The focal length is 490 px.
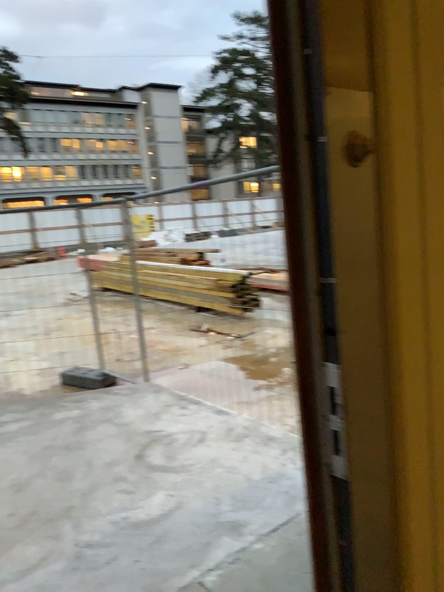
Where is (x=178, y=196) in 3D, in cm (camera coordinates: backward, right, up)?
(-370, -32, 70)

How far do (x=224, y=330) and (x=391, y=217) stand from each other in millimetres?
2649

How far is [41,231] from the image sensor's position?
4332mm

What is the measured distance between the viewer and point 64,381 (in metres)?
4.59

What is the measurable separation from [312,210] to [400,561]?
866 millimetres

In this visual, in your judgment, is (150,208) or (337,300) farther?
(150,208)

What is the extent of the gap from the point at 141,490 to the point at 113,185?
2.48m

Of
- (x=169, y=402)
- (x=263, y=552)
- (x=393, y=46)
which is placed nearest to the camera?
(x=393, y=46)

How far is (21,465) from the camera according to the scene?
122 inches

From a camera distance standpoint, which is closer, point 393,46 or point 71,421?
point 393,46

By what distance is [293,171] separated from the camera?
0.86m

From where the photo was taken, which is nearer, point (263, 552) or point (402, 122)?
point (402, 122)

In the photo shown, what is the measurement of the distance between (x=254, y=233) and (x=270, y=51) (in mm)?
2336

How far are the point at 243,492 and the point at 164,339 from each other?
77.7 inches

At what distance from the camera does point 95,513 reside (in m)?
2.45

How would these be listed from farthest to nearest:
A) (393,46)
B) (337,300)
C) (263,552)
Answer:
(263,552) → (393,46) → (337,300)

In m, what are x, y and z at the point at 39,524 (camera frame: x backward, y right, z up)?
(-2.42, -0.90, -1.16)

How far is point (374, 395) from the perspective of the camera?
0.94 meters

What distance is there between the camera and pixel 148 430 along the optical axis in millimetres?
3412

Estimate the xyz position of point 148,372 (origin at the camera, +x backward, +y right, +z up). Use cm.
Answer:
(-456, -68, -77)

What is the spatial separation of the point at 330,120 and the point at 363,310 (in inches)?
13.6

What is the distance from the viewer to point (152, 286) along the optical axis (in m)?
4.18

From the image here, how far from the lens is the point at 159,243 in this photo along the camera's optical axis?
397 cm
